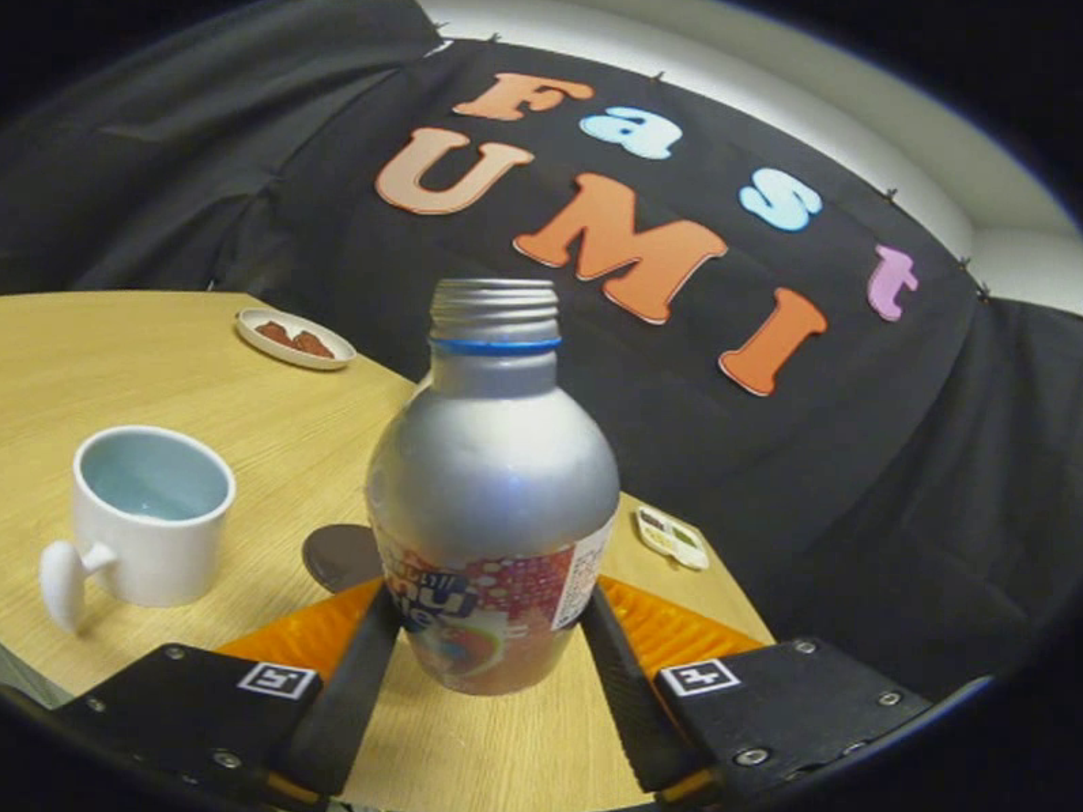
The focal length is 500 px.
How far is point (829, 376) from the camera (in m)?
0.735
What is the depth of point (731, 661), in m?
0.082
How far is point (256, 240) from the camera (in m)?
0.736
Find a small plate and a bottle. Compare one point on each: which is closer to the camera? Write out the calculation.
Small plate: pixel (268, 317), depth ~ 55.7 cm
Bottle: pixel (493, 487), depth ~ 9.4 cm
Depths: 9.4 < 55.7
Answer: bottle
